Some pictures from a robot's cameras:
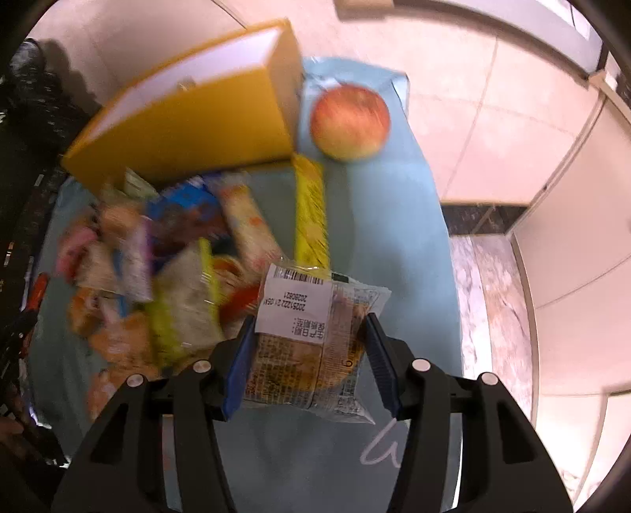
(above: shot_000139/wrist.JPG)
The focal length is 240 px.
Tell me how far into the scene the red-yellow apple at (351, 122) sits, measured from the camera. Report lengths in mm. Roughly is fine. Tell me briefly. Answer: 178 mm from the camera.
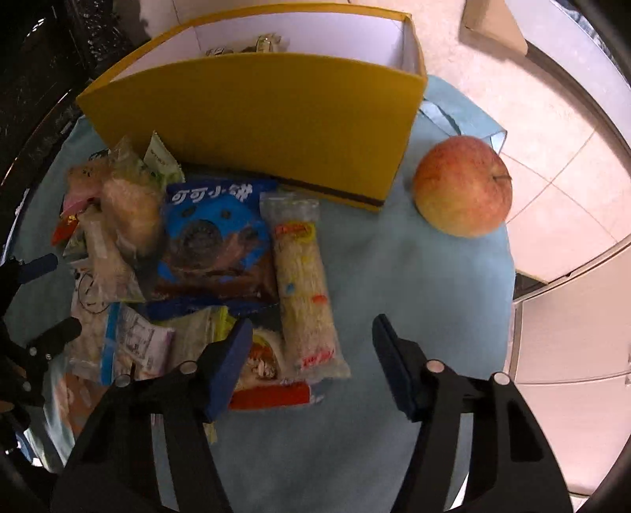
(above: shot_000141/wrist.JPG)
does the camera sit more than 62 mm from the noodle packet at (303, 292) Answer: yep
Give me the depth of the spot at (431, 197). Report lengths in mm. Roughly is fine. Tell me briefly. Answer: Looks like 150 mm.
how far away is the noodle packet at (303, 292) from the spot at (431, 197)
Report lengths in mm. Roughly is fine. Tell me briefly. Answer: Approximately 107 mm.
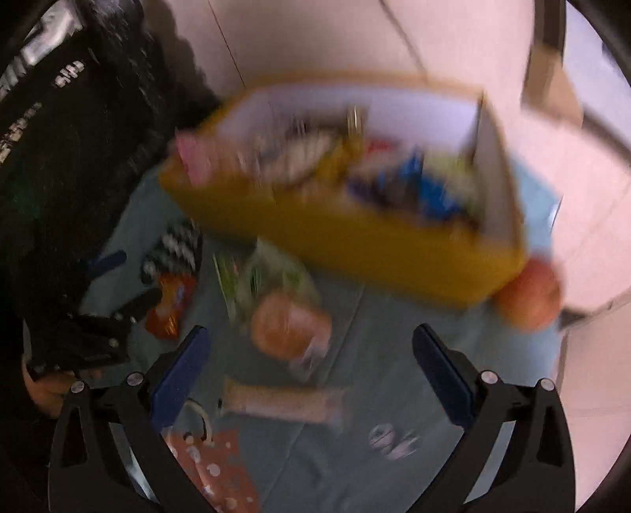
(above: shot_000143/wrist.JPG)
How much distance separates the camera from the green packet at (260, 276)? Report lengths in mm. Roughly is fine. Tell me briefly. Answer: Somewhere near 228 mm.
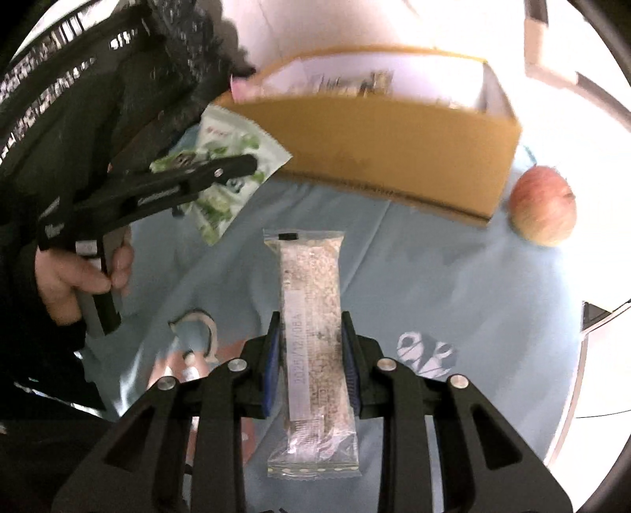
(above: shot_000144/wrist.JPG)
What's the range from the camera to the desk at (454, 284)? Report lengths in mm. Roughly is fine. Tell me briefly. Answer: 185 mm.
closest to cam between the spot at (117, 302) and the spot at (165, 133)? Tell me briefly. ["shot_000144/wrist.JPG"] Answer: I'd say the spot at (117, 302).
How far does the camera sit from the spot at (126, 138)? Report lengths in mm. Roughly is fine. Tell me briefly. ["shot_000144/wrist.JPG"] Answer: That's 334 mm.
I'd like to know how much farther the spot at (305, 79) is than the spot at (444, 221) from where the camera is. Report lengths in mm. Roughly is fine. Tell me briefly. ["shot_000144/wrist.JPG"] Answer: Close to 118 mm.
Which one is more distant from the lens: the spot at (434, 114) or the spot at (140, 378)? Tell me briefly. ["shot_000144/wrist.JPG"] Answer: The spot at (140, 378) is more distant.
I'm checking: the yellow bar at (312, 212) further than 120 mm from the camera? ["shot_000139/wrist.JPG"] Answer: yep
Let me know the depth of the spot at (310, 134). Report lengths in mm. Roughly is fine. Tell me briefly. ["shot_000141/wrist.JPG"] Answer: Roughly 132 mm from the viewpoint.
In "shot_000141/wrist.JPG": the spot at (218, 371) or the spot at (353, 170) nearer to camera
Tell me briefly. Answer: That would be the spot at (218, 371).
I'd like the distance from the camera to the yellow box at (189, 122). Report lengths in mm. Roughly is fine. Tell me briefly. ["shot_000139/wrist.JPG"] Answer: The yellow box at (189, 122) sits about 170 mm away.
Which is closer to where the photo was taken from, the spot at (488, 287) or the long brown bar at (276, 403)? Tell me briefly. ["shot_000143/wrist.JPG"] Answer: Closer: the spot at (488, 287)
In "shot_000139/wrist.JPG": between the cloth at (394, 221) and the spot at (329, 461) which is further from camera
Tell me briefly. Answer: the cloth at (394, 221)
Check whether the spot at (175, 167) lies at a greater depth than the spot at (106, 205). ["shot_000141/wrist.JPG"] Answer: yep
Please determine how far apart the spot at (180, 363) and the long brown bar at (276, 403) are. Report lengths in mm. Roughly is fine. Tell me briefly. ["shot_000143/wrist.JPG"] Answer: That's roughly 133 mm.
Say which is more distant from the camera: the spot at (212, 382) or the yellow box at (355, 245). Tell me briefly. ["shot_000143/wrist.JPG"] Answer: Looks like the spot at (212, 382).
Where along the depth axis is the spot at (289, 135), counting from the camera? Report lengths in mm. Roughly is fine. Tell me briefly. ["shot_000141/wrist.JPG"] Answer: Close to 137 mm.
